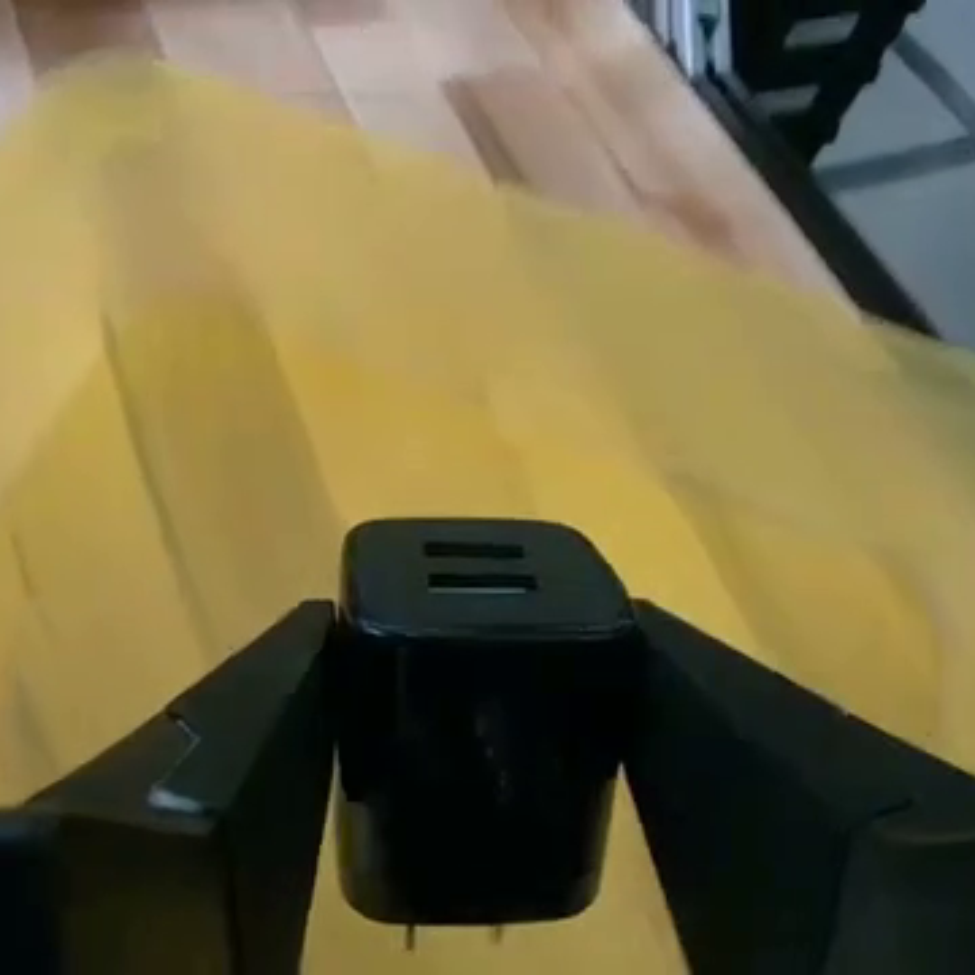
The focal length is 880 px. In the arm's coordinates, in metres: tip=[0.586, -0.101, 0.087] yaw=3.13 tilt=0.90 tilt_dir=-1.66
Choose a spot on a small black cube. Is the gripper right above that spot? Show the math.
Small black cube: at (486, 710)
Where the gripper would land: (493, 648)
Gap right in the image ≈ -0.005 m
Gap up in the image ≈ -0.013 m
Image right, in the arm's axes = (cos(yaw), sin(yaw)) = (cos(3.13), sin(3.13)) = (-1.000, 0.012)
Image up, in the arm's axes = (-sin(yaw), cos(yaw)) = (-0.012, -1.000)
Move = gap right * image right + gap up * image up = -0.005 * (-1.000, 0.012) + (-0.013) * (-0.012, -1.000) = (0.005, 0.013) m
Target = tip + move = (0.586, -0.101) + (0.005, 0.013) = (0.591, -0.088) m
Distance to move = sqrt(0.005^2 + 0.013^2) = 0.014 m
Lined up (within 0.02 m)? 0.014 < 0.02, so yes
